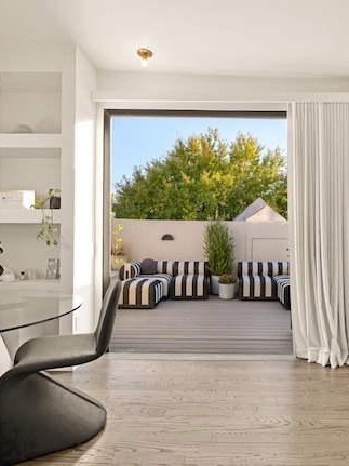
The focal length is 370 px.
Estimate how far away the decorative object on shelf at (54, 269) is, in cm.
333.2
